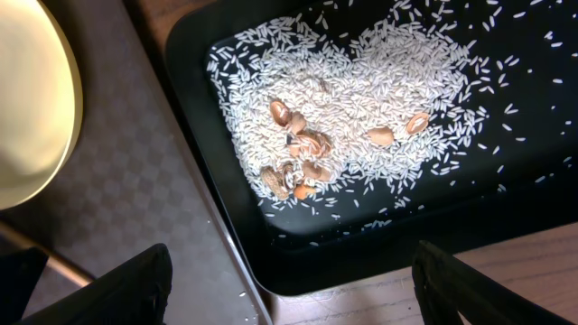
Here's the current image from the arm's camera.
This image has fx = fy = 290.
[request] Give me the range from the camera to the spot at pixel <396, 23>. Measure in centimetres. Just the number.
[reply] 19.0
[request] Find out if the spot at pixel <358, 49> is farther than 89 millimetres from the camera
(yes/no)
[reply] Yes.
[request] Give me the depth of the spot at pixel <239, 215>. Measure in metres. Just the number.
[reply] 0.217
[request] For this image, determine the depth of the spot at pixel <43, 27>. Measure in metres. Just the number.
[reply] 0.203
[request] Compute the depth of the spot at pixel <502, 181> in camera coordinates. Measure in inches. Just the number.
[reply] 8.3
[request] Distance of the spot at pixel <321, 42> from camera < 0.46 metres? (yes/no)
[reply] Yes.
